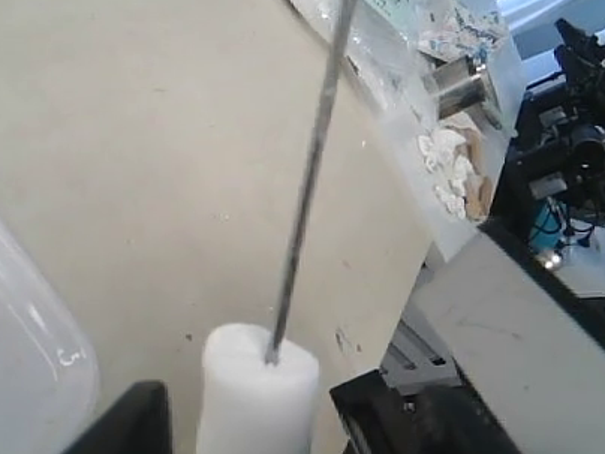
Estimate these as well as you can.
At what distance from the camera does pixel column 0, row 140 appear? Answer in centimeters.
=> 36.4 centimeters
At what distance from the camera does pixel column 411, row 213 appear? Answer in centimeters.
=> 84.7 centimeters
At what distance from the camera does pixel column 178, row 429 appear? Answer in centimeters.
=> 39.4 centimeters
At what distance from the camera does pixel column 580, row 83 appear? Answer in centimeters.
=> 136.5 centimeters
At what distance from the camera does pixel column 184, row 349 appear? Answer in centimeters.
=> 42.2 centimeters
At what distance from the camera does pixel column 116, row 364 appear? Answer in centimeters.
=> 37.2 centimeters
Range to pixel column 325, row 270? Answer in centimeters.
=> 61.1 centimeters
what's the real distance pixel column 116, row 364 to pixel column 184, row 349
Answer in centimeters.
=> 5.6 centimeters
